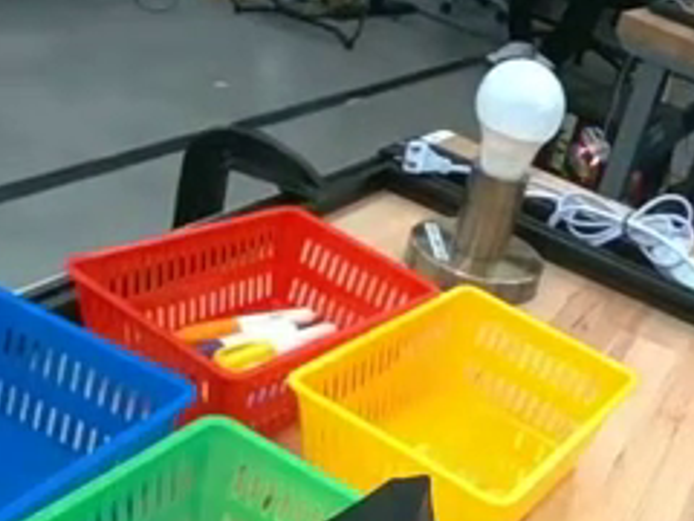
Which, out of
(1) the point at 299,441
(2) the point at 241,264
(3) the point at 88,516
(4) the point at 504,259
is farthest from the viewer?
(4) the point at 504,259

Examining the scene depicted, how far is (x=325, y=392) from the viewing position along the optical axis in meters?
0.43

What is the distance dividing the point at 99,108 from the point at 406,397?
9.433ft

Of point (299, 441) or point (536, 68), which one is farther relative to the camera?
point (536, 68)

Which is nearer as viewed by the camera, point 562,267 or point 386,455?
point 386,455

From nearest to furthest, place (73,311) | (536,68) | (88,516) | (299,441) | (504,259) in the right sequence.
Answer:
(88,516) < (299,441) < (73,311) < (536,68) < (504,259)

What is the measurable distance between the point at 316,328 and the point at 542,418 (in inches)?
5.39

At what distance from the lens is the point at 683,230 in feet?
2.41

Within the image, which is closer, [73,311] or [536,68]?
[73,311]

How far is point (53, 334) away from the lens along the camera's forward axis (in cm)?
41.7

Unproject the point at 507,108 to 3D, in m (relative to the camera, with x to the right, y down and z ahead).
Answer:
(0.106, -0.098, 0.613)

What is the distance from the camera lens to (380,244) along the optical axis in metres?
0.68

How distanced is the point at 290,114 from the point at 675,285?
294.2 cm

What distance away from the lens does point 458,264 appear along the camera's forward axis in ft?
2.14

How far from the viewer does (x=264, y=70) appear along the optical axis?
391.1 cm

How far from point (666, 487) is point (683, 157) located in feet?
9.42

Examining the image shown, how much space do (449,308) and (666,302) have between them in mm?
252

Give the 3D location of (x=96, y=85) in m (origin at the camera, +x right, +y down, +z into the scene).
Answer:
(-0.781, -0.559, 3.389)

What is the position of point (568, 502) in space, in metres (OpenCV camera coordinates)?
(0.111, 0.122, 0.456)

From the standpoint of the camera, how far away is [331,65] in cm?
418.5

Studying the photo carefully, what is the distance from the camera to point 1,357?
17.10 inches

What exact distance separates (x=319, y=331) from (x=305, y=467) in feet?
0.61

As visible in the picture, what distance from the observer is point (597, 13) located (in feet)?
14.45
